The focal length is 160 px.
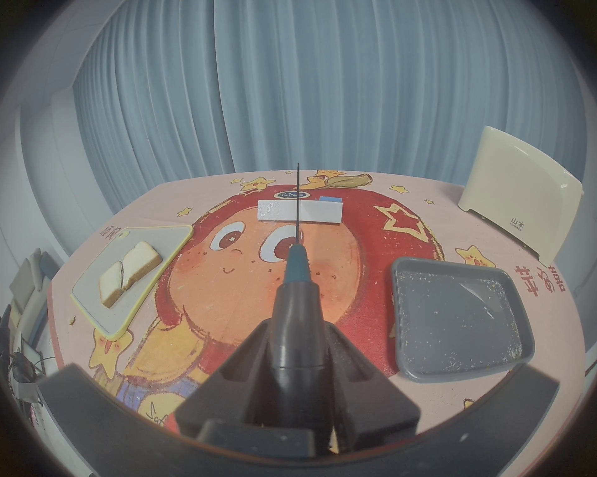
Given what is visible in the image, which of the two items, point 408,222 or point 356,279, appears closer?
point 356,279

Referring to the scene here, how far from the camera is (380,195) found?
0.267 metres

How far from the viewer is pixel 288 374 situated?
5.1 cm

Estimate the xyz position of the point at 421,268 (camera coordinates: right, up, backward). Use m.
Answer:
(0.118, -0.029, -0.133)

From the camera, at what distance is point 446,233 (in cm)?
17.7

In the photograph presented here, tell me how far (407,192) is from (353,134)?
1.956 feet

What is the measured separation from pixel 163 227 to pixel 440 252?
422mm

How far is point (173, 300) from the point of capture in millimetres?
134

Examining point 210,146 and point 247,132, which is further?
point 210,146

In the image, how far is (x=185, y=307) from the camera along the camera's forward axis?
5.08 inches

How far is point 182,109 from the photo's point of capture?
760 millimetres

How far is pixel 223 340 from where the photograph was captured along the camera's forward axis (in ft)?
0.352

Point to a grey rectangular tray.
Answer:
(462, 310)

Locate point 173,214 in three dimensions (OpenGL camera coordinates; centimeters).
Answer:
(-25.8, 4.9, -28.4)

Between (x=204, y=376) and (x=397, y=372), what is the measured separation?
0.134 metres

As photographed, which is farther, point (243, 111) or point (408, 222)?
point (243, 111)

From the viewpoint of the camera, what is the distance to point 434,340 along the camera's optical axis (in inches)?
3.35

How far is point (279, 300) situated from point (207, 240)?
18.2 cm
